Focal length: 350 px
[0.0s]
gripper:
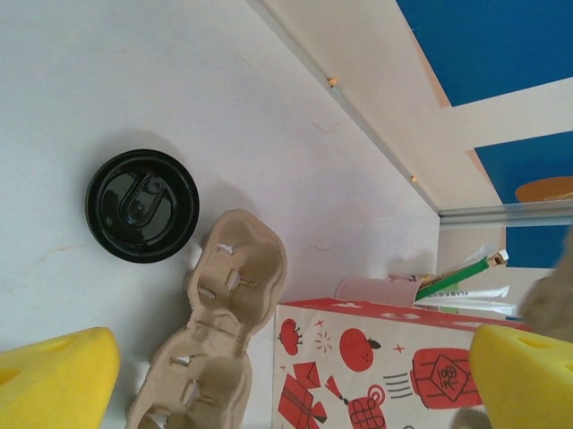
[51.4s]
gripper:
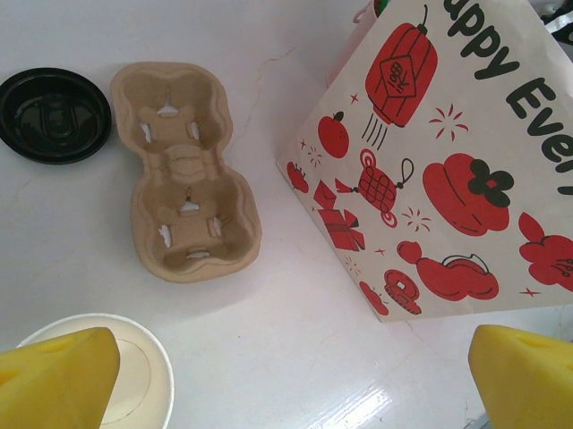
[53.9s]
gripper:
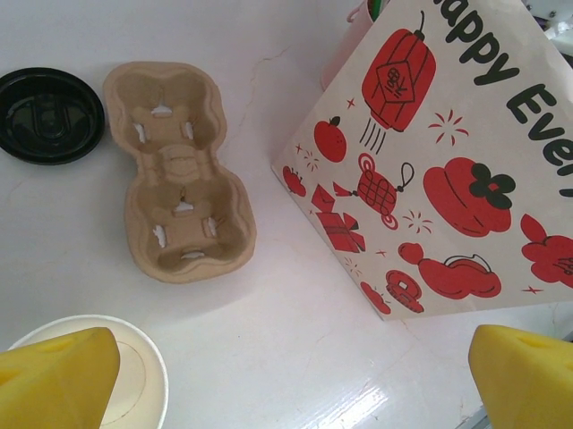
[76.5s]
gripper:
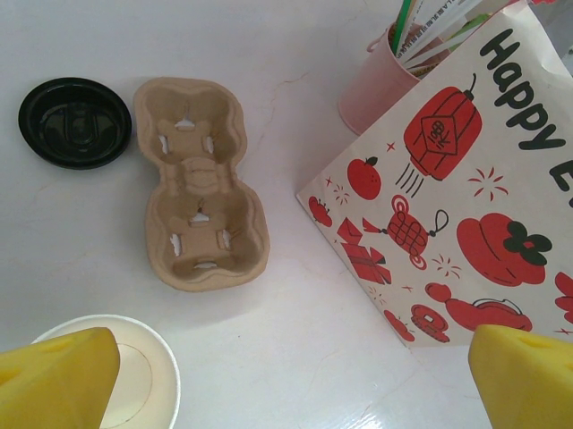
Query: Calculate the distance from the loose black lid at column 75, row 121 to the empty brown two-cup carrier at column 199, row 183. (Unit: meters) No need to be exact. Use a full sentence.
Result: The direct distance between the loose black lid at column 75, row 121 and the empty brown two-cup carrier at column 199, row 183 works out to 0.14 m.
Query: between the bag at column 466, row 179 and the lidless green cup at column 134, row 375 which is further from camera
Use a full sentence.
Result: Of the bag at column 466, row 179 and the lidless green cup at column 134, row 375, the more remote from the camera is the lidless green cup.
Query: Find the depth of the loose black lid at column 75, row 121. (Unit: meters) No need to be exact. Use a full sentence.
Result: The loose black lid at column 75, row 121 lies at roughly 0.33 m from the camera.
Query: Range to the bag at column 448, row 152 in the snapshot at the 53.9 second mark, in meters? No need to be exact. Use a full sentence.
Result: From the lens, the bag at column 448, row 152 in the snapshot at the 53.9 second mark is about 0.22 m away.
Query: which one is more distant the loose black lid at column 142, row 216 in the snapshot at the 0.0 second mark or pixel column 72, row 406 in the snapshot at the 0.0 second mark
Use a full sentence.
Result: Between the loose black lid at column 142, row 216 in the snapshot at the 0.0 second mark and pixel column 72, row 406 in the snapshot at the 0.0 second mark, the one lying at greater depth is the loose black lid at column 142, row 216 in the snapshot at the 0.0 second mark.
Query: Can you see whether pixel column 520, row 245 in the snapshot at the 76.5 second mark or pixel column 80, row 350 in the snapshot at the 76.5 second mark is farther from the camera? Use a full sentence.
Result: When pixel column 520, row 245 in the snapshot at the 76.5 second mark and pixel column 80, row 350 in the snapshot at the 76.5 second mark are compared by camera distance, the farther is pixel column 520, row 245 in the snapshot at the 76.5 second mark.
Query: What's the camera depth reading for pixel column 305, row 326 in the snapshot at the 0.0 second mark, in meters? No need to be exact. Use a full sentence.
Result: From where the picture was taken, pixel column 305, row 326 in the snapshot at the 0.0 second mark is about 0.37 m away.
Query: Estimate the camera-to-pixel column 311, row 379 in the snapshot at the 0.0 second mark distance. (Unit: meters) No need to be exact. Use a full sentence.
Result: Along the camera's viewing axis, pixel column 311, row 379 in the snapshot at the 0.0 second mark is 0.36 m out.
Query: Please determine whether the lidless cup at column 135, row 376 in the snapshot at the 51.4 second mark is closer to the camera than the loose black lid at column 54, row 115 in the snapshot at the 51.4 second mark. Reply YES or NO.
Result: YES
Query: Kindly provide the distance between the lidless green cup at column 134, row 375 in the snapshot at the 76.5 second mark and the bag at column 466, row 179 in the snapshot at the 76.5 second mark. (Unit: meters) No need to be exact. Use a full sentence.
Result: The actual distance between the lidless green cup at column 134, row 375 in the snapshot at the 76.5 second mark and the bag at column 466, row 179 in the snapshot at the 76.5 second mark is close to 0.29 m.
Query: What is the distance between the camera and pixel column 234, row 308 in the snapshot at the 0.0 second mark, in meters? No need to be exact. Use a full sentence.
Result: The z-distance from the camera to pixel column 234, row 308 in the snapshot at the 0.0 second mark is 0.35 m.
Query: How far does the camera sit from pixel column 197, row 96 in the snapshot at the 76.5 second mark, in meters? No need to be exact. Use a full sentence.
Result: Looking through the camera, pixel column 197, row 96 in the snapshot at the 76.5 second mark is about 0.36 m away.
